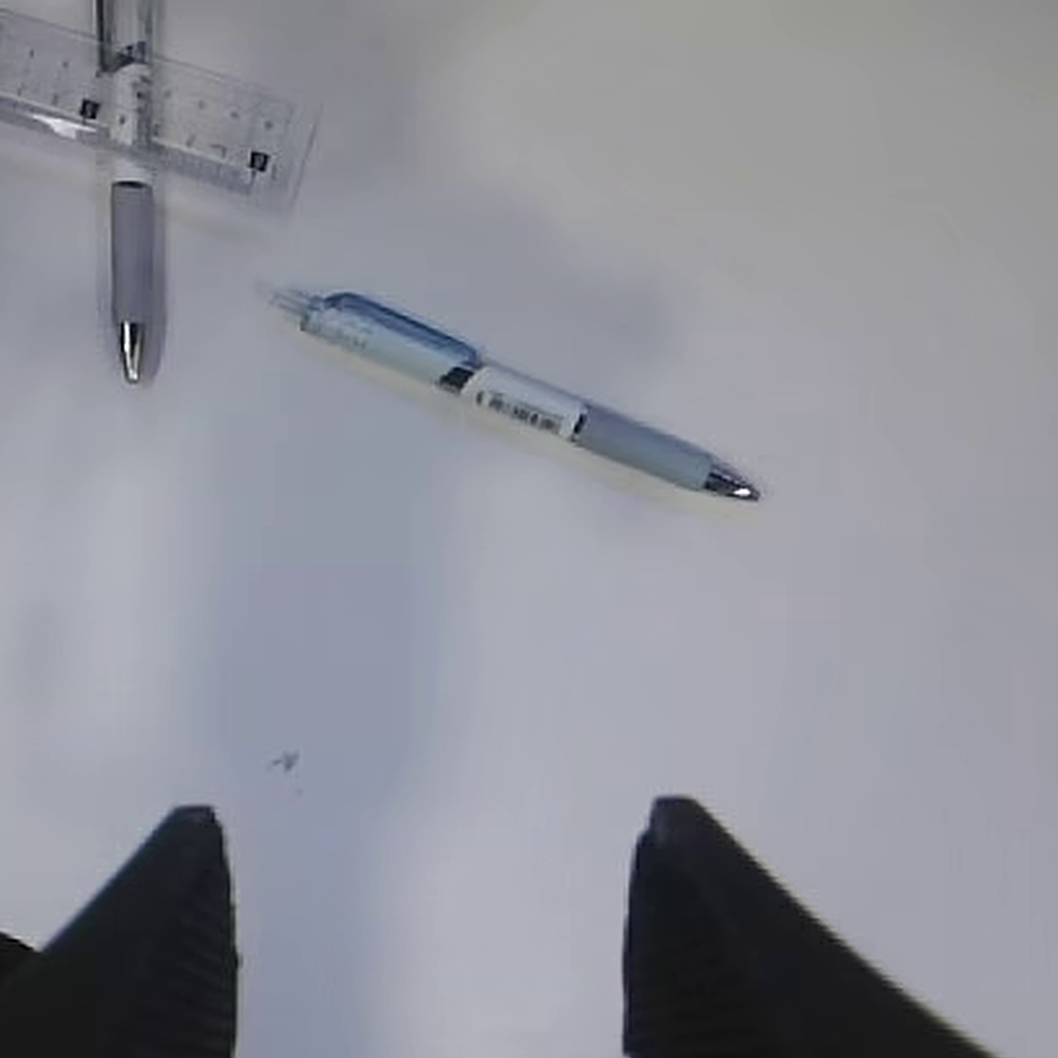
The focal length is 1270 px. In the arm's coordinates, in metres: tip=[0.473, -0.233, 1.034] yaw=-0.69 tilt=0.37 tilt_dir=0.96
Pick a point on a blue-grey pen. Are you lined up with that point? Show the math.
Blue-grey pen: pixel (350, 322)
Going straight down, the gripper lands at: (430, 611)
Gap right in the picture ≈ -0.022 m
Gap up in the picture ≈ 0.082 m
Picture right, in the arm's axes = (cos(yaw), sin(yaw)) = (cos(-0.69), sin(-0.69)) = (0.771, -0.637)
Picture up, in the arm's axes = (-sin(yaw), cos(yaw)) = (0.637, 0.771)
Move = gap right × picture right + gap up × picture up = -0.022 × (0.771, -0.637) + 0.082 × (0.637, 0.771) = (0.035, 0.077) m
New position = tip + move = (0.473, -0.233) + (0.035, 0.077) = (0.508, -0.156) m
Length of the move = √(0.035² + 0.077²) = 0.085 m
Lined up (within 0.02 m)? 0.085 ≥ 0.02, so no
